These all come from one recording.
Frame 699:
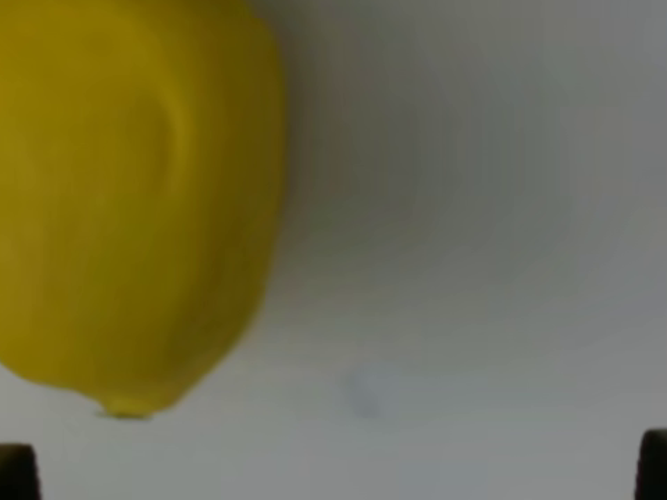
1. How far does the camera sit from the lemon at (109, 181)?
130 millimeters
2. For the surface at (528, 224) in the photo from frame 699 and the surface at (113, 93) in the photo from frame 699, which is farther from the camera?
the surface at (528, 224) in the photo from frame 699
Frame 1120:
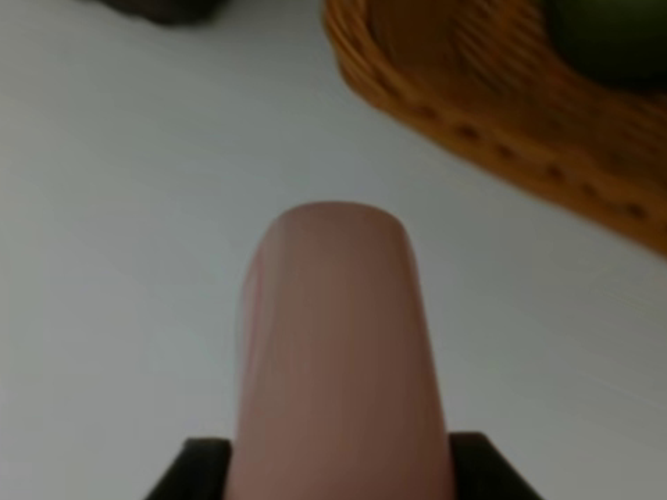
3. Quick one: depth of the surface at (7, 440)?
341 millimeters
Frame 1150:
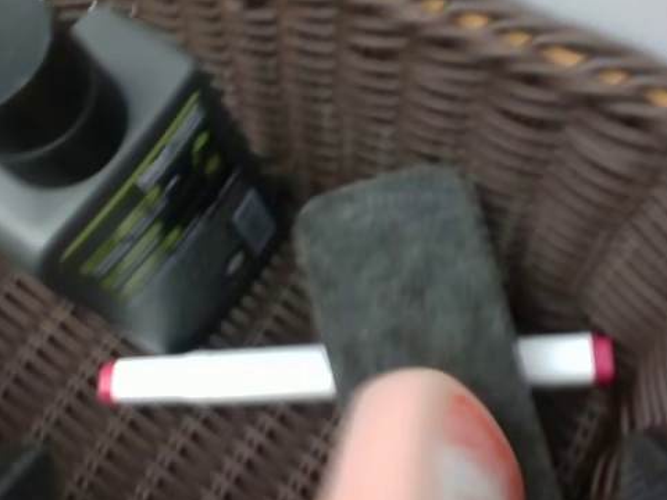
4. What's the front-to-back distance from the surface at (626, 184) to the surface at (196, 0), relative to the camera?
54 millimeters
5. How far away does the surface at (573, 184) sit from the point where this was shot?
228 millimeters
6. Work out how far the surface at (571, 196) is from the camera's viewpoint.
232 millimeters
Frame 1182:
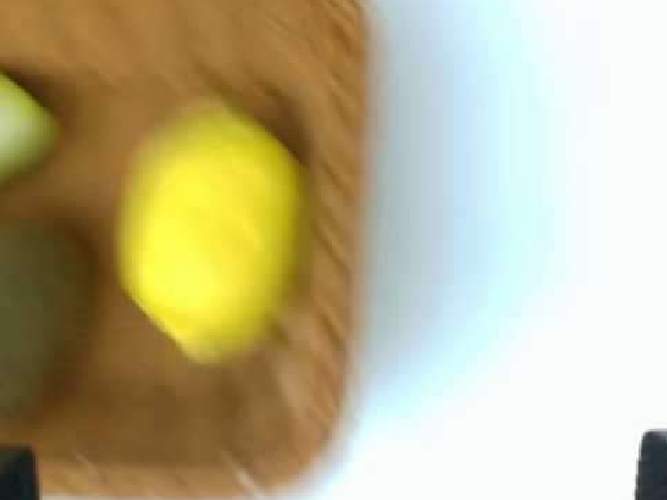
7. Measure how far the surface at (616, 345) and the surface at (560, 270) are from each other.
37 millimeters
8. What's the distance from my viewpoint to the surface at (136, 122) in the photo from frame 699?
131 millimeters
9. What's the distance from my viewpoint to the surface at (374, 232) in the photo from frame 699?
199 millimeters
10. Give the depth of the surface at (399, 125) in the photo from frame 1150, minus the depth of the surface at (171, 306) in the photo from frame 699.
116 millimeters
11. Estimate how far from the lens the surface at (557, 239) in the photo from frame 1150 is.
250 millimeters
